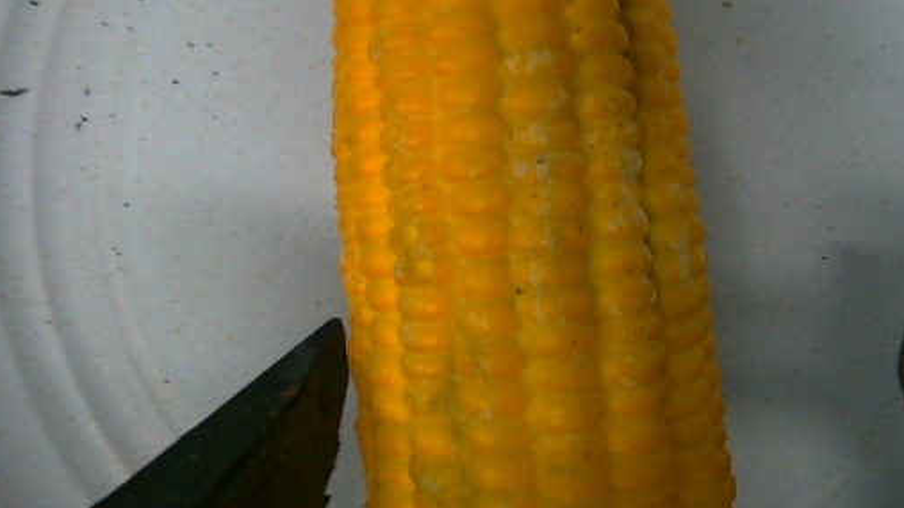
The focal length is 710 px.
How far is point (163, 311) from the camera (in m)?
0.122
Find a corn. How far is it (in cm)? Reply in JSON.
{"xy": [534, 355], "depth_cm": 7.4}
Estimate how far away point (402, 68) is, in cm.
8.0
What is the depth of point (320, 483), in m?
0.091
